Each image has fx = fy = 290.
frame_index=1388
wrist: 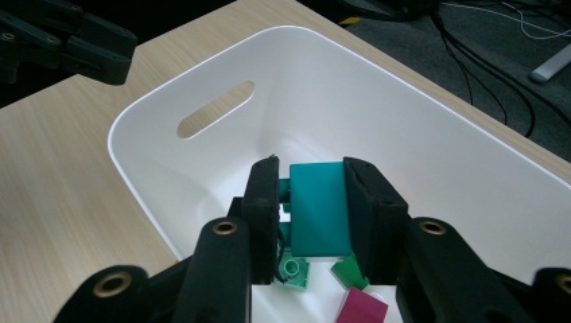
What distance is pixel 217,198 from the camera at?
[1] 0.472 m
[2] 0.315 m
2
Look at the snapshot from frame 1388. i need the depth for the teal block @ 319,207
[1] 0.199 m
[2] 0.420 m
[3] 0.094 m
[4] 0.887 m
3
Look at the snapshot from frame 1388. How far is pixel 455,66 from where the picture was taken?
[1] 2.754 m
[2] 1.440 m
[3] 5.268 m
2
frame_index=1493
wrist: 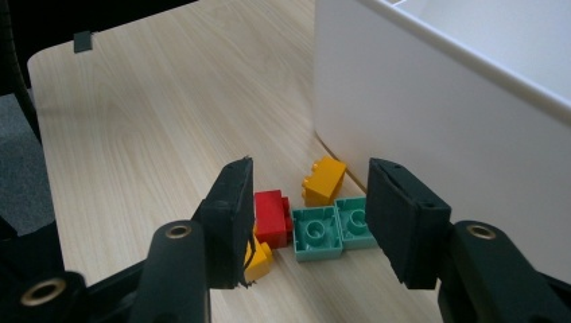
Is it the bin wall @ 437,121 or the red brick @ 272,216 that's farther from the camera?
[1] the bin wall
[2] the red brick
2
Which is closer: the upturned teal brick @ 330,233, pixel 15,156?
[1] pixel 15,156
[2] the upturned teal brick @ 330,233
2
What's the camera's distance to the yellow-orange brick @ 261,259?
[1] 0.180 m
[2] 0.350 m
1
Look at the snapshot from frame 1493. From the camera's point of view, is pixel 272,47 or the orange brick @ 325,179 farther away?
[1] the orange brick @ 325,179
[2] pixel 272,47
2
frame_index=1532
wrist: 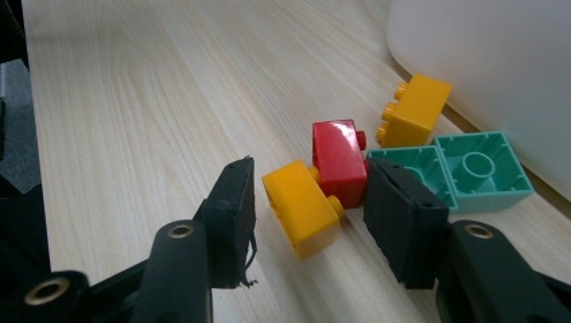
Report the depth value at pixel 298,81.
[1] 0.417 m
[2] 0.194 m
2
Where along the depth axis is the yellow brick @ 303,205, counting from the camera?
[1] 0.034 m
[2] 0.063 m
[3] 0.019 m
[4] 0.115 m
4
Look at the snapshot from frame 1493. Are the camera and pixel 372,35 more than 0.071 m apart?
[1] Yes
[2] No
1
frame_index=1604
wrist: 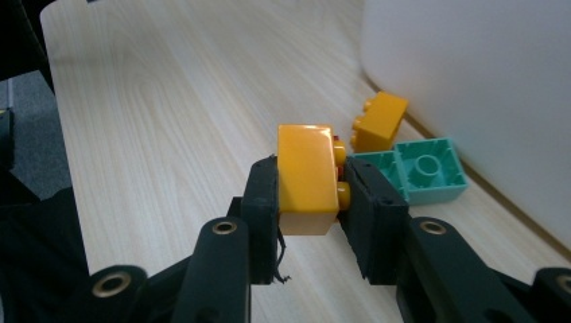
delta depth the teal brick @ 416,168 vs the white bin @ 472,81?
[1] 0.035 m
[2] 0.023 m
2
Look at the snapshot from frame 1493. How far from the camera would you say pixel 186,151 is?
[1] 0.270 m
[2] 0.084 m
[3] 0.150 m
1
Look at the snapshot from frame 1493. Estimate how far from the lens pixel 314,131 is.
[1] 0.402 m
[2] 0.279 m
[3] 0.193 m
2
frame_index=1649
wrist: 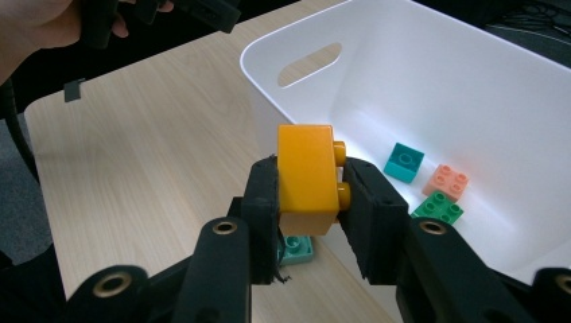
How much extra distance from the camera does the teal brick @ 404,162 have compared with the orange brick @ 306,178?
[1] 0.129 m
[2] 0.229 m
2
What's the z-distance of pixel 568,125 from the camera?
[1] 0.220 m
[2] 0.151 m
1
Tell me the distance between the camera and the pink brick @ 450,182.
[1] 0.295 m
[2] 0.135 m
1
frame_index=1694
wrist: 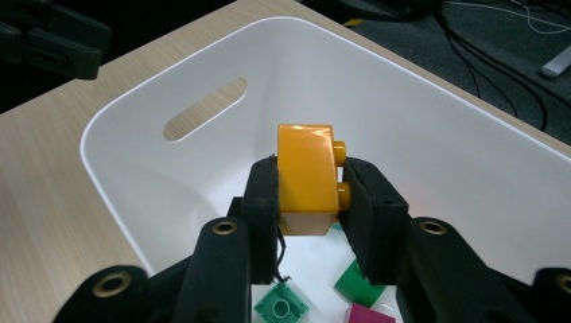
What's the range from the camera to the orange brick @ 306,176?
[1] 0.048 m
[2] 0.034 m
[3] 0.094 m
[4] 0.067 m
3
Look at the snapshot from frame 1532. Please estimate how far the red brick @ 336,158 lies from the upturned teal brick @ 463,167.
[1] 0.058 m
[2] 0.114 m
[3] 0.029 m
1
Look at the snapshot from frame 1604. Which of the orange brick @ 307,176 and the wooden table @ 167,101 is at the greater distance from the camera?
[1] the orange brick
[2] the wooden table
2
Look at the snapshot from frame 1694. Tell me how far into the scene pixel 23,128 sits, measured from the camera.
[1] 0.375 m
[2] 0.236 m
1
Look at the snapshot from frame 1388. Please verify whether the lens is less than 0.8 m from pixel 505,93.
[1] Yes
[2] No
2
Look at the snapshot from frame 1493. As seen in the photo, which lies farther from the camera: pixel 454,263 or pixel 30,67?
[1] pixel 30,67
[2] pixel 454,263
1
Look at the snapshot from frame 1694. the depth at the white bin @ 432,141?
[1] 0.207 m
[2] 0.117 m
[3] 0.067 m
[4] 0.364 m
1
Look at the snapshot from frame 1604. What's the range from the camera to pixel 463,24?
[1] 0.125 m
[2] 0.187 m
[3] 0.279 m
1
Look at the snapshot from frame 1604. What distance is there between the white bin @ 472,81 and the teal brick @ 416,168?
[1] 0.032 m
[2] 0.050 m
2
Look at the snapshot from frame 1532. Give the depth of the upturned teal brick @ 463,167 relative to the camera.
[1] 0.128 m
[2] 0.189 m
1
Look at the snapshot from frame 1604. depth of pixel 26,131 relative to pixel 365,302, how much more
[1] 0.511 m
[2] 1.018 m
2
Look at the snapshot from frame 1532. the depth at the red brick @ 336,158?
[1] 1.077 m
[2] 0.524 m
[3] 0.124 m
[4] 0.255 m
3
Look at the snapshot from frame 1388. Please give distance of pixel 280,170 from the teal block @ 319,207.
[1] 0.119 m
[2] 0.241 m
2
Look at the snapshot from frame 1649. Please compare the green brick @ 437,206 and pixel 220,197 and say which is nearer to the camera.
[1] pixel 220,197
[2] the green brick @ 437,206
2
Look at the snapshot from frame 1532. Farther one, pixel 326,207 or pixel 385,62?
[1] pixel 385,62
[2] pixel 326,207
1
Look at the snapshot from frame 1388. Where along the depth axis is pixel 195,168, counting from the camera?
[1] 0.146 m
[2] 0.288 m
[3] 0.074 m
2
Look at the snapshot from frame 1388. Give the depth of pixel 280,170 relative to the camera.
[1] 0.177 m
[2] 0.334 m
2
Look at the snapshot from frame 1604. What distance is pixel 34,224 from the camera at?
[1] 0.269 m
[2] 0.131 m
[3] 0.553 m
1
